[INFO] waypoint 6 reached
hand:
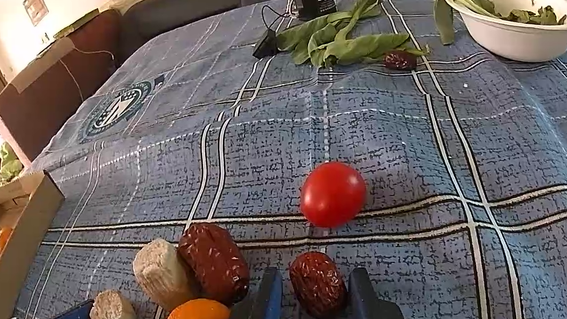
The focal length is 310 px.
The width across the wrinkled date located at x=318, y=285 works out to 0.8 inches.
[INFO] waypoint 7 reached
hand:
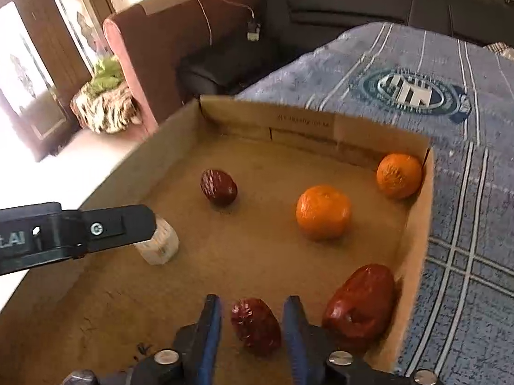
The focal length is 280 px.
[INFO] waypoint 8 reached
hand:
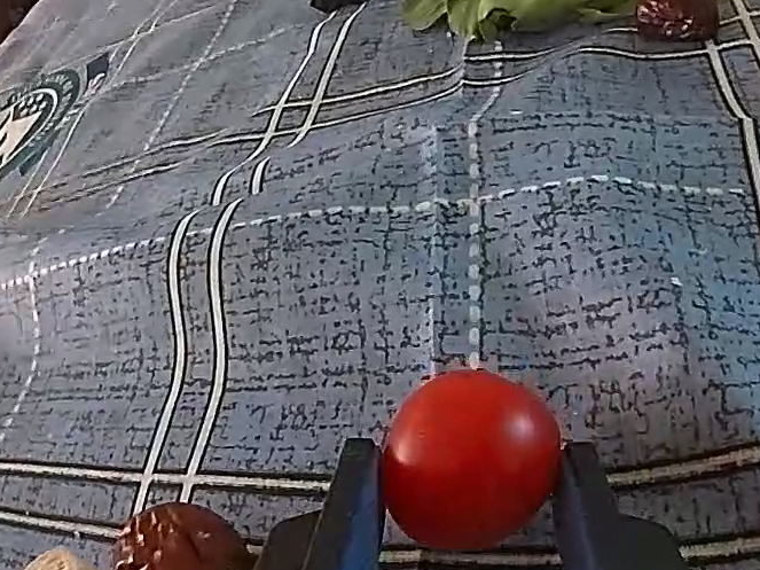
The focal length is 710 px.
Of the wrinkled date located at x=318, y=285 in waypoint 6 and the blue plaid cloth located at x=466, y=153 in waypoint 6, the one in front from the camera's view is the wrinkled date.
